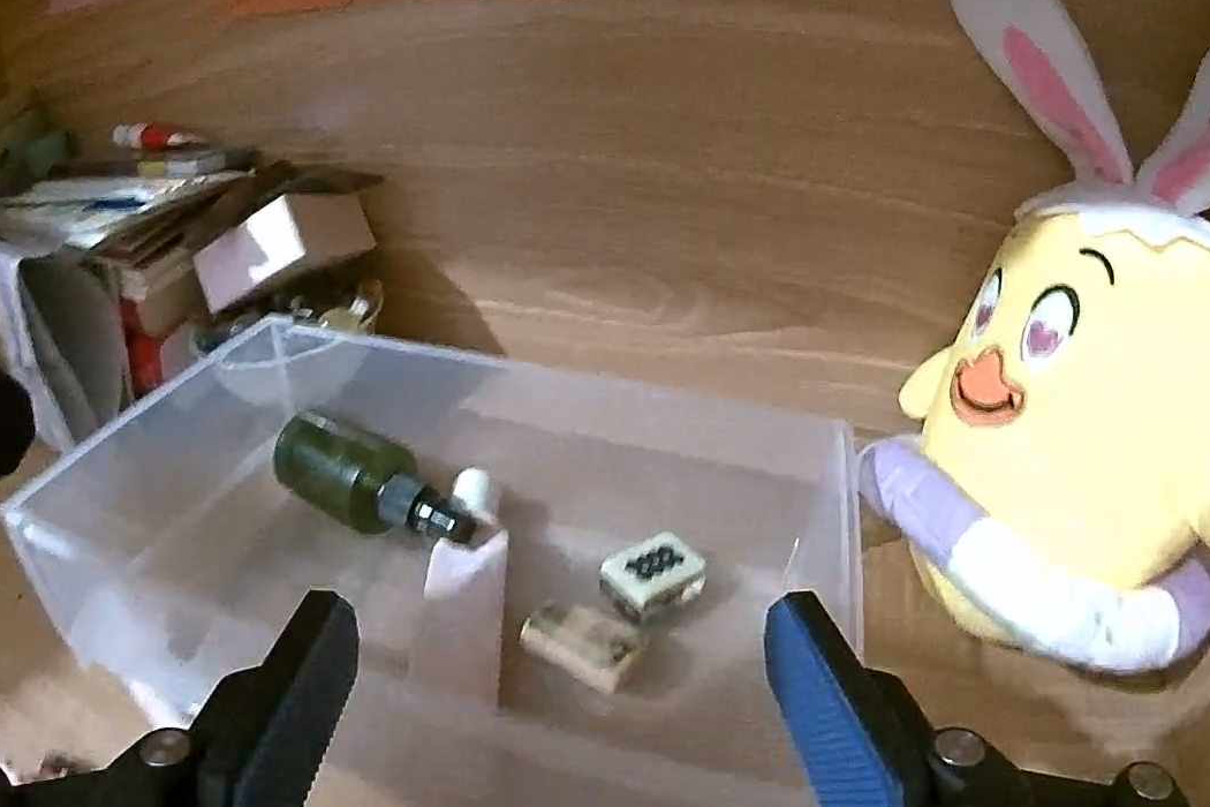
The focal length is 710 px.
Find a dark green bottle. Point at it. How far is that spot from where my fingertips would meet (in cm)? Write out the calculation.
Where the fingertips would meet: at (561, 623), depth ≈ 12.9 cm
Dark green bottle: at (338, 468), depth ≈ 28.0 cm
Forward = object depth - fingertip depth = 28.0 - 12.9 = 15.1 cm
Right of the fingertips ≈ -8.9 cm
Down from the fingertips ≈ -2.0 cm
Total distance = √(forward² + right² + down²) = √(15.1² + (-8.9)² + (-2.0)²) = 17.6 cm
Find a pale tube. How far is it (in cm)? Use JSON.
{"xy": [469, 605], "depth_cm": 25.5}
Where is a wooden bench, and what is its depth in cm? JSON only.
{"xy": [685, 215], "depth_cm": 33.1}
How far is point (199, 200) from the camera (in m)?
0.33
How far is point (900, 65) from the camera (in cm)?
25.5
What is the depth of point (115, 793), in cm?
6.1
